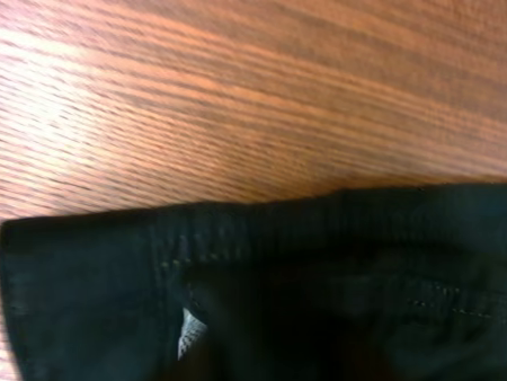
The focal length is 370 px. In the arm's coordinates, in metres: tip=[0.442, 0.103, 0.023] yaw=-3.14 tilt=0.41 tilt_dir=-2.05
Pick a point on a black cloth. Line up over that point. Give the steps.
Black cloth: pixel (481, 274)
Spot straight below the gripper: (263, 298)
Error right in the image ≈ 0.087 m
Error up in the image ≈ 0.003 m
Image right, in the arm's axes = (cos(yaw), sin(yaw)) = (cos(-3.14), sin(-3.14)) = (-1.000, -0.002)
Image up, in the arm's axes = (-sin(yaw), cos(yaw)) = (0.002, -1.000)
Move = error right × image right + error up × image up = 0.087 × (-1.000, -0.002) + 0.003 × (0.002, -1.000) = (-0.087, -0.003) m
Goal = tip + move = (0.442, 0.103) + (-0.087, -0.003) = (0.355, 0.100) m
Distance to move = √((-0.087)² + (-0.003)²) = 0.087 m
Lined up already (within 0.02 m)? 0.087 ≥ 0.02, so no
